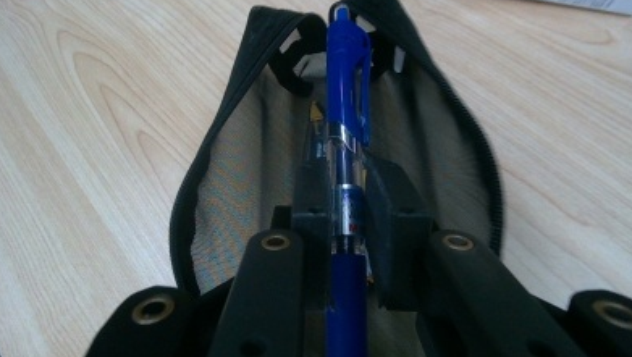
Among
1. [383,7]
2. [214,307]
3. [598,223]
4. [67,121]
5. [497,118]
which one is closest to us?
[214,307]

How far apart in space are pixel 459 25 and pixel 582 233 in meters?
0.129

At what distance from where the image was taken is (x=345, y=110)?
4.56 inches

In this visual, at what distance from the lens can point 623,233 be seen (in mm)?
160

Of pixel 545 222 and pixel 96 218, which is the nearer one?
pixel 545 222

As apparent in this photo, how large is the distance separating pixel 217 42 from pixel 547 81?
0.195m

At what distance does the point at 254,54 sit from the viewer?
13.3 centimetres

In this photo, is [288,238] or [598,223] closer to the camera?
[288,238]

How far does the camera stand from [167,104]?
21.6 centimetres

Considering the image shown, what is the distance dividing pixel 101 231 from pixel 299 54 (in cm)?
14.8

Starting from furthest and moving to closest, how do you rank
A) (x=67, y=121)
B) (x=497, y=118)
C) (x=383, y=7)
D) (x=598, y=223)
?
(x=67, y=121), (x=497, y=118), (x=598, y=223), (x=383, y=7)

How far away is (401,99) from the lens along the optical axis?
0.639 ft

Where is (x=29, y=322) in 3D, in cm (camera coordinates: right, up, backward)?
(-15.2, -7.6, -18.5)

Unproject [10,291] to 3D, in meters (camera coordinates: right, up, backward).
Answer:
(-0.169, -0.063, -0.191)

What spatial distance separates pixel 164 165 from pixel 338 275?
0.491 ft

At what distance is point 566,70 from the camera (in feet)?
0.615

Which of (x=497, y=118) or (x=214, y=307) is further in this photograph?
(x=497, y=118)

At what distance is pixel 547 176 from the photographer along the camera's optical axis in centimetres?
17.2

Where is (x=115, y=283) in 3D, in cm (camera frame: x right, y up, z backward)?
(-10.6, -5.6, -18.5)

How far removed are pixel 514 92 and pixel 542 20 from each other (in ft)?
0.168

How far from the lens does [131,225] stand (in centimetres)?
19.4

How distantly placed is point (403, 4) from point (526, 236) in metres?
0.151

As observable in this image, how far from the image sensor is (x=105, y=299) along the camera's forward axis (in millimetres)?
183
